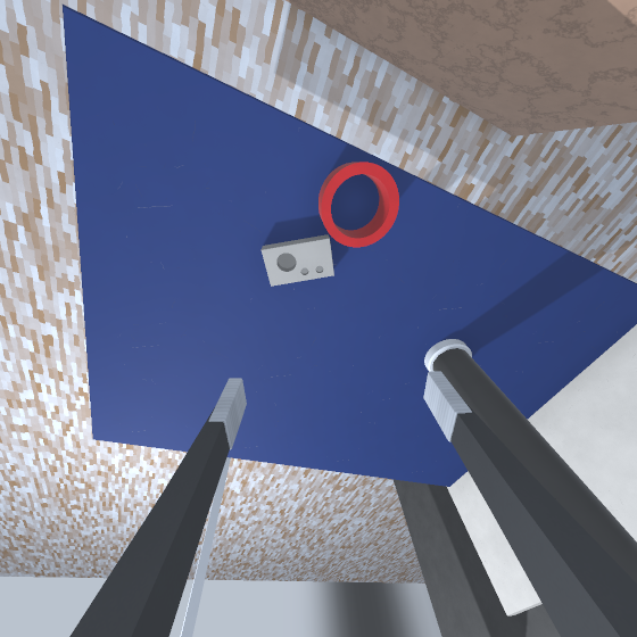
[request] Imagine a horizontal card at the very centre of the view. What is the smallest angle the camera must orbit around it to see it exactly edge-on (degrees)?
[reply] Approximately 58 deg
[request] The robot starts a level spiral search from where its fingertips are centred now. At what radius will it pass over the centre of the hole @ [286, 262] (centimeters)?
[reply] Approximately 4.0 centimeters
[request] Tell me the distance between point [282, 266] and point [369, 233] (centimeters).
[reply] Approximately 14.0 centimeters
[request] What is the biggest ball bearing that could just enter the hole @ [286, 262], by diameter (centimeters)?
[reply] Approximately 2.9 centimeters
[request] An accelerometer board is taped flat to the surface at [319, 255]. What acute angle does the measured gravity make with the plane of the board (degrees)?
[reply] Approximately 90 deg
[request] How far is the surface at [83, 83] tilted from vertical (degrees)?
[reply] Approximately 90 deg
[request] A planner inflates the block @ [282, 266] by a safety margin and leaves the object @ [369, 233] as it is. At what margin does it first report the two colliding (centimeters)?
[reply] Approximately 0.6 centimeters
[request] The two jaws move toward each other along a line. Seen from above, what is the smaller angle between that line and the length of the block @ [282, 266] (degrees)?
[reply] Approximately 7 deg
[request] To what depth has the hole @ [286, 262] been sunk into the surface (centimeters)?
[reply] Approximately 1.5 centimeters
